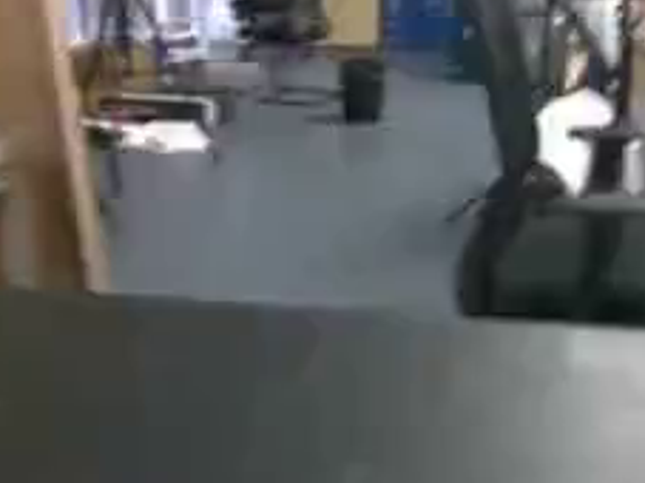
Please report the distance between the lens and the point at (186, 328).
63.9 centimetres
